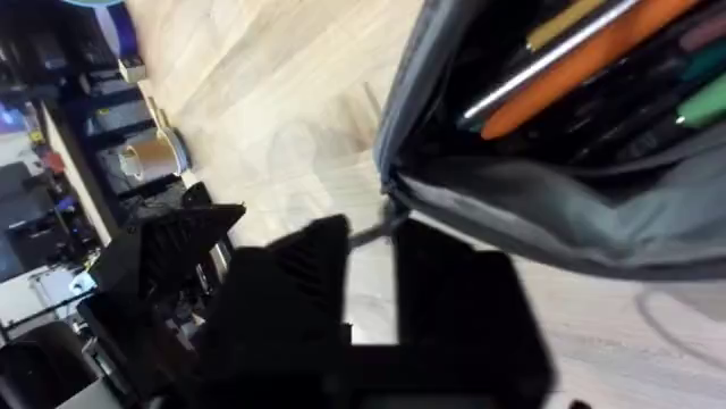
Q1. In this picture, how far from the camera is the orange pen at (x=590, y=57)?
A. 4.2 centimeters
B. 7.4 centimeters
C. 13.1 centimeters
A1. C

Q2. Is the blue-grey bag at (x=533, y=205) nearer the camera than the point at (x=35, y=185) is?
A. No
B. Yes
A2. B

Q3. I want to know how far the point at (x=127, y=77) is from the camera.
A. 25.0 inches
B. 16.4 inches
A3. A

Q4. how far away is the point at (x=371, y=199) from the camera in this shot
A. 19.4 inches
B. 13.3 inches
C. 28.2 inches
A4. B

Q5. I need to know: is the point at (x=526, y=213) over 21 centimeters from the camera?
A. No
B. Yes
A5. A

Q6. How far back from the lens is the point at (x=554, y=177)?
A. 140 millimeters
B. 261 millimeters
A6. A

